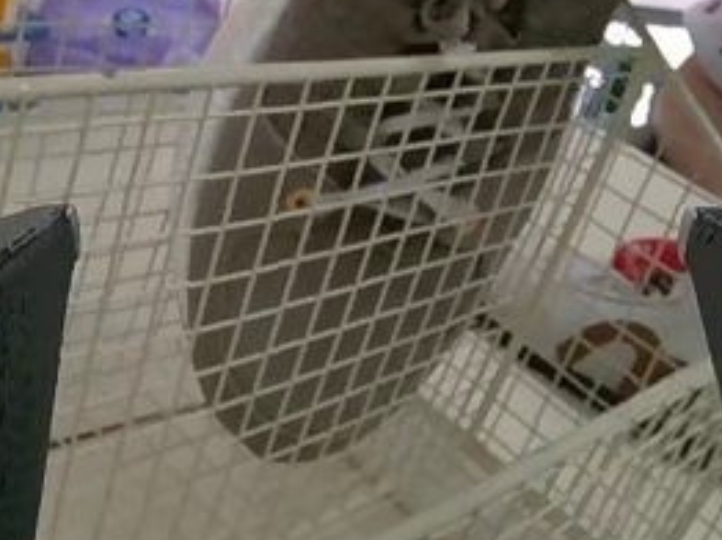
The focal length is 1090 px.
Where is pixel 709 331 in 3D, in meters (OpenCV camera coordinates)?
(0.032, 0.005, 0.103)

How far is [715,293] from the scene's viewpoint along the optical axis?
0.332ft

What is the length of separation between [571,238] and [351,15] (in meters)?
0.122

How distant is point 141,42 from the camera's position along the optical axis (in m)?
0.586

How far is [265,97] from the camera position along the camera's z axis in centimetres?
22.8

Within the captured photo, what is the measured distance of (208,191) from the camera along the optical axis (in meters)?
0.244

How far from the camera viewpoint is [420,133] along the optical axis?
0.251m

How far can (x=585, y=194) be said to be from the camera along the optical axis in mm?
321

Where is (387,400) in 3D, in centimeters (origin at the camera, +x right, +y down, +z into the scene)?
(0.7, 3.7, 32.0)

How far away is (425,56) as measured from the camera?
0.232 m

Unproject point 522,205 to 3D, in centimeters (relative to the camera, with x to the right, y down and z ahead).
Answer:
(4.2, -1.8, 29.1)

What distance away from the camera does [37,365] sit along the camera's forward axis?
3.47 inches

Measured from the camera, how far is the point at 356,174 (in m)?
0.248
